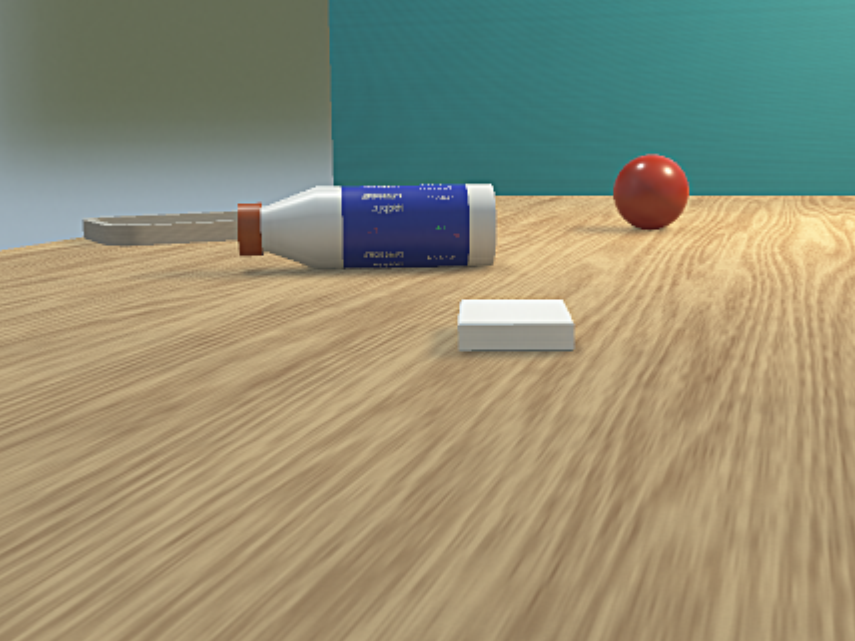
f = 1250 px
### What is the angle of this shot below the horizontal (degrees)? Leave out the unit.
9

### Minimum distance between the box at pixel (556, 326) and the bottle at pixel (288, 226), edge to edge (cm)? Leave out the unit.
19.5

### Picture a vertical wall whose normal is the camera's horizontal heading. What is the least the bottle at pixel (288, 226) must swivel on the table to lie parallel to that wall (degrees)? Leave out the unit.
5

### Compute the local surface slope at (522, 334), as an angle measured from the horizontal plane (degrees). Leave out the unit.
88

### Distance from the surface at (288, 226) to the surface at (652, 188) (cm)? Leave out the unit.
33.7

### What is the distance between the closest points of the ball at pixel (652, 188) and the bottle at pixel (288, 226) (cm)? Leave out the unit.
22.2

